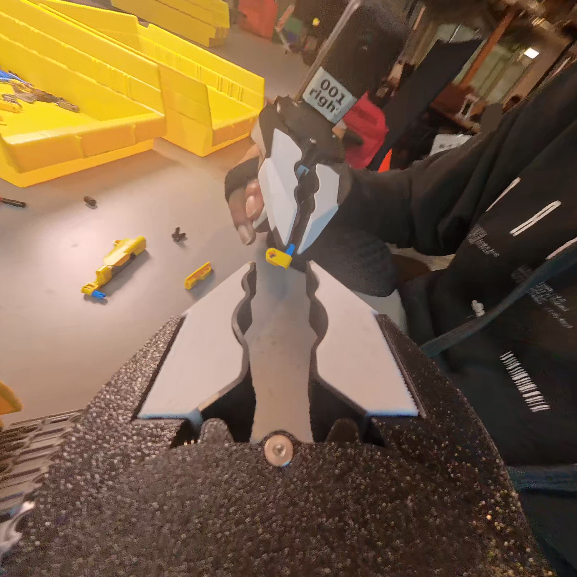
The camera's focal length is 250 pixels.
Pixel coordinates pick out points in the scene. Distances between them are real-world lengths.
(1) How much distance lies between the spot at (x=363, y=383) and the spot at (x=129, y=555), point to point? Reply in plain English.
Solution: About 5.8 cm, straight-line.
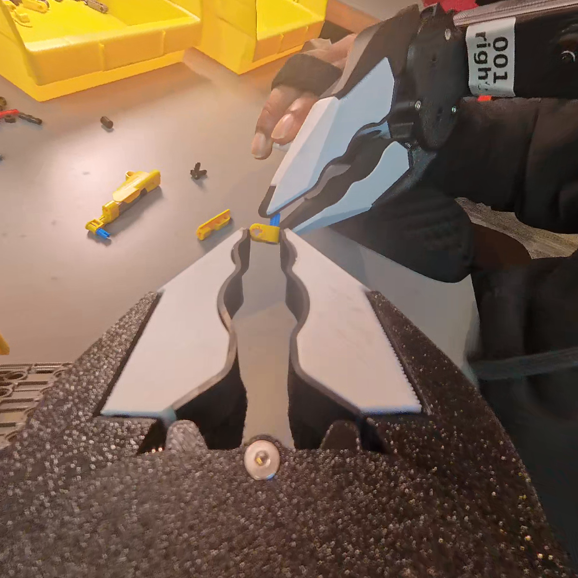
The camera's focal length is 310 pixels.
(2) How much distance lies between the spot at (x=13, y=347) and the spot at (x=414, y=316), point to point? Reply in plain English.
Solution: About 27.5 cm, straight-line.
